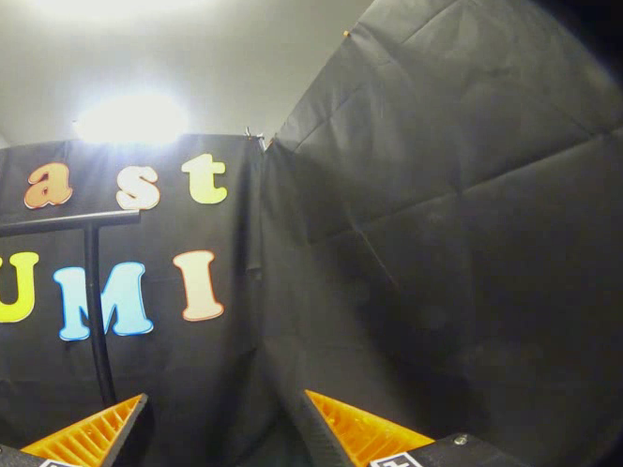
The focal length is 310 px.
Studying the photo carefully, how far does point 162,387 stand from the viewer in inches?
33.94

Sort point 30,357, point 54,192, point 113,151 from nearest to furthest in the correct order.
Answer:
point 30,357, point 54,192, point 113,151

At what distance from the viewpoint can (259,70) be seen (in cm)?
267.4

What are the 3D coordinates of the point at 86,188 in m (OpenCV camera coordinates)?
(-0.936, -0.253, 1.014)

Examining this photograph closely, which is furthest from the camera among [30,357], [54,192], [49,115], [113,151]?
[49,115]

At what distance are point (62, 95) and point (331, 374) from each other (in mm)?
3606

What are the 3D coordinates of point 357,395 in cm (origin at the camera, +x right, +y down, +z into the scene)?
(13.7, 42.0, 61.6)

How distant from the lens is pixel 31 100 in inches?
73.58

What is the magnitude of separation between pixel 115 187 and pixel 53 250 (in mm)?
415

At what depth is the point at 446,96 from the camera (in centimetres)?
50.3

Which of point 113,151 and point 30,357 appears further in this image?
point 113,151

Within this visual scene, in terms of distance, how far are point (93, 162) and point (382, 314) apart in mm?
1337

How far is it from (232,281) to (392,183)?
788 millimetres

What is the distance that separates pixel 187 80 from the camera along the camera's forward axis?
256.0cm

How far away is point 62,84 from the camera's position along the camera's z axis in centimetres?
192.4

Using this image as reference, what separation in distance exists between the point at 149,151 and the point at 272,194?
2.100 feet

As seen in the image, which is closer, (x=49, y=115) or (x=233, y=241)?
(x=233, y=241)

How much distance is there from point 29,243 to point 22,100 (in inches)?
107.34

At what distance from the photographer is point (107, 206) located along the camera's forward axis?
3.372 feet

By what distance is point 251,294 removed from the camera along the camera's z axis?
115.8 centimetres

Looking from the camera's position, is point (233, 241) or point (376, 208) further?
point (233, 241)

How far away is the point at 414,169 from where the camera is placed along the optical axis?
0.574 metres

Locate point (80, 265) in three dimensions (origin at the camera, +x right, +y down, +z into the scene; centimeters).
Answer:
(-86.7, 12.7, 88.9)
